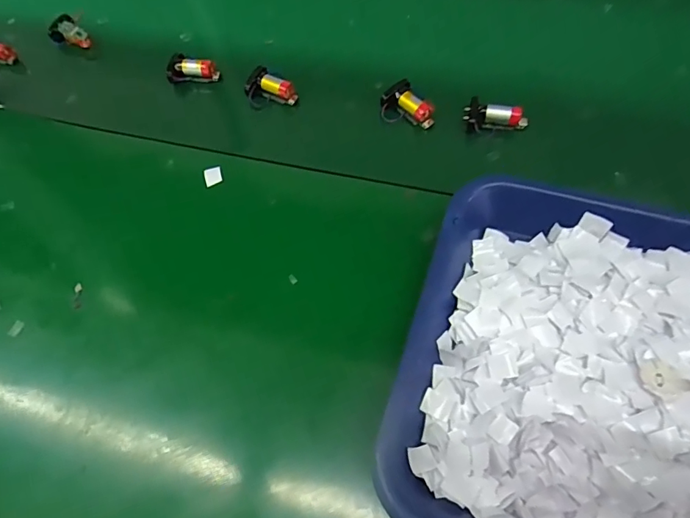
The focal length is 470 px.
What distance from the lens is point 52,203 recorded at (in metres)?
0.675

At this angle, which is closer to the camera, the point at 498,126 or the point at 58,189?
the point at 498,126

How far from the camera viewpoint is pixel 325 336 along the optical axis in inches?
30.87

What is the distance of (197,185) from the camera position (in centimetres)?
76.3

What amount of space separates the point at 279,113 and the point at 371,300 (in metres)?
0.388

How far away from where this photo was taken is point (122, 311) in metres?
0.745

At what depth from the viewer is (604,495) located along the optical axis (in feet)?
0.884

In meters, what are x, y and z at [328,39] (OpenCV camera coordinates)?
(-0.018, -0.233, 0.494)

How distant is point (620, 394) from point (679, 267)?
10.5cm

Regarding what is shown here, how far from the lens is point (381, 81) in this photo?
18.00 inches

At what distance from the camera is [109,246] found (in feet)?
2.392

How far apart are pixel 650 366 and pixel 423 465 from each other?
15.7 cm

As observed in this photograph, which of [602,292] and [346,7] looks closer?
[602,292]

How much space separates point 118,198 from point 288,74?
0.393 m

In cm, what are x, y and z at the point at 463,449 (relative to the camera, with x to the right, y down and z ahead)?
(7.3, 11.8, 28.8)

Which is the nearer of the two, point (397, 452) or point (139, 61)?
point (397, 452)

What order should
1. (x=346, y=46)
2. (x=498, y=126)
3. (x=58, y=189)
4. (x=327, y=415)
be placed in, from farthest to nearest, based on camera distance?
1. (x=327, y=415)
2. (x=58, y=189)
3. (x=346, y=46)
4. (x=498, y=126)

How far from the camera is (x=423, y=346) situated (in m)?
0.310

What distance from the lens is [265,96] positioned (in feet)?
1.526

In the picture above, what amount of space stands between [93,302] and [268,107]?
1.513ft

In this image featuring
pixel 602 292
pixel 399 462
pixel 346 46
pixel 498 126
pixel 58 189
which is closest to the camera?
pixel 399 462

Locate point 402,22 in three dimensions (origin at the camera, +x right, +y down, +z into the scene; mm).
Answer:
(60, -246, 486)

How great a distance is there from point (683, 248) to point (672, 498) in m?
0.165
